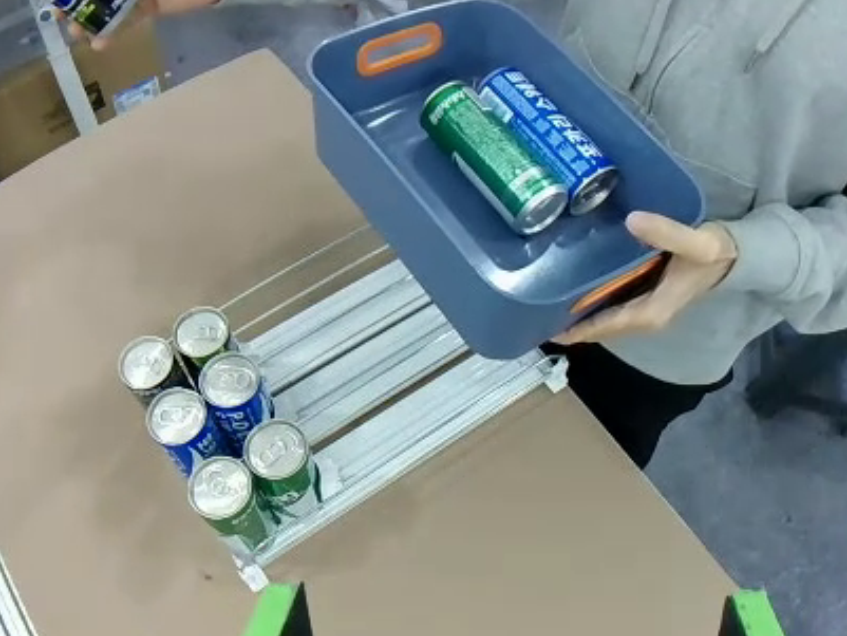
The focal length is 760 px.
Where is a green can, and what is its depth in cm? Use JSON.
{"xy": [529, 197], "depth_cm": 54.1}
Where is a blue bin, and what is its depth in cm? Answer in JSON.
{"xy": [440, 244], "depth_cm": 49.3}
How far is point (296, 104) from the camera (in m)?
0.93
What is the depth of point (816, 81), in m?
0.50
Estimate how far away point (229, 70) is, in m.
0.95
